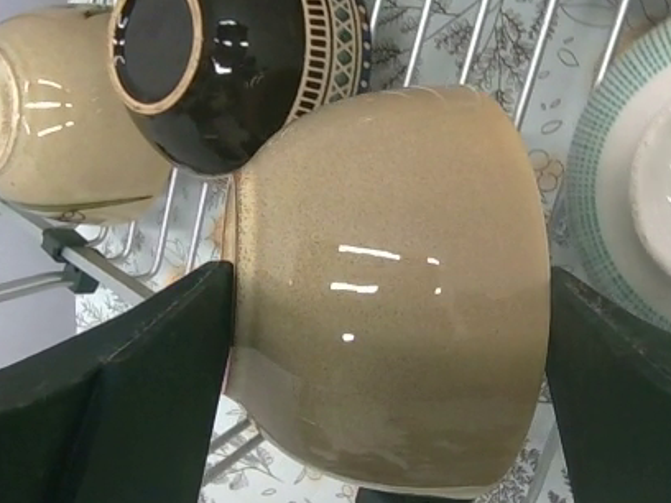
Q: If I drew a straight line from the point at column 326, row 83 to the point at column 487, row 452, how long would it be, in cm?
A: 14.6 cm
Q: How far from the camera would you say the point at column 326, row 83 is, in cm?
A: 23.2 cm
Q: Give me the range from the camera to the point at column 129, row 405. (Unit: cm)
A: 9.5 cm
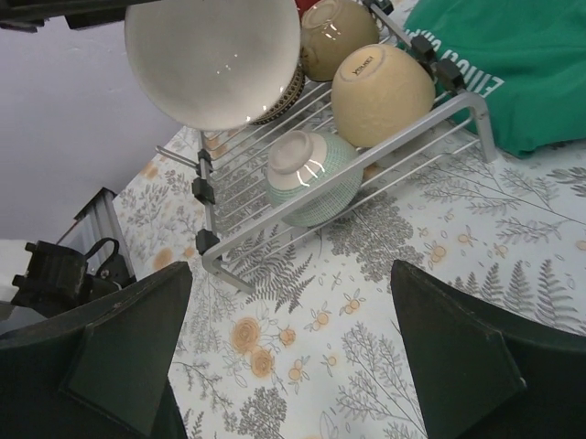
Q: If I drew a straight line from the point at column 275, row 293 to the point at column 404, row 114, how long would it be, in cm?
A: 23.4 cm
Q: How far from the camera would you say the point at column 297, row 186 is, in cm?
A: 34.8 cm
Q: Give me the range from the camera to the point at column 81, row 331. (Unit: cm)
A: 7.6 cm
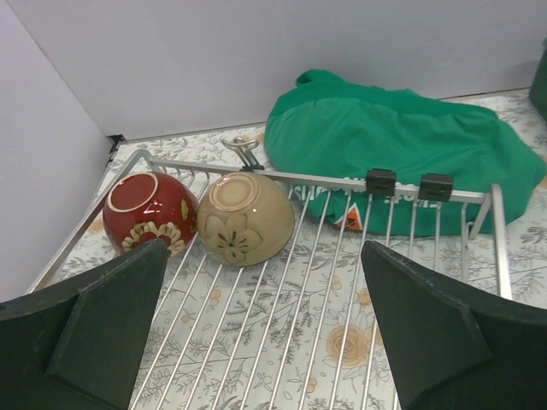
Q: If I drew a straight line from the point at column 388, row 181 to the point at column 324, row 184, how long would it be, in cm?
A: 7.1 cm
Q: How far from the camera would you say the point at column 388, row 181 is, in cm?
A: 33.8 cm
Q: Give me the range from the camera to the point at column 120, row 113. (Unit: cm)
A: 60.6 cm
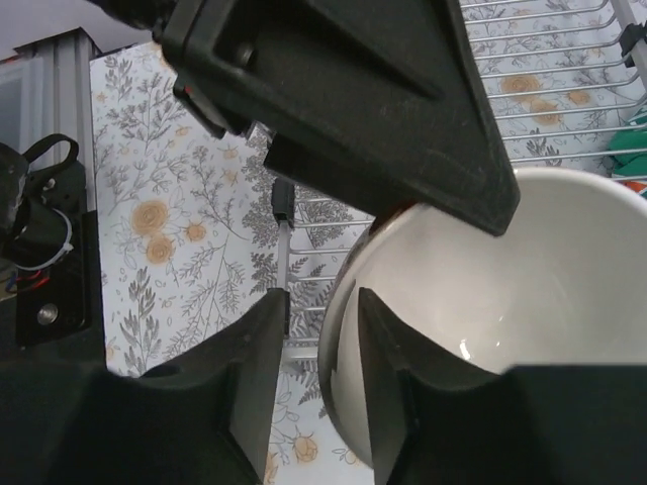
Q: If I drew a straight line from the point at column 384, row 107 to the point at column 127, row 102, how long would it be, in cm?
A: 47.0 cm
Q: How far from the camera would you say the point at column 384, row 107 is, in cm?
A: 8.9 cm
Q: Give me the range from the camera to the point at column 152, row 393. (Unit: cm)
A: 4.3 cm
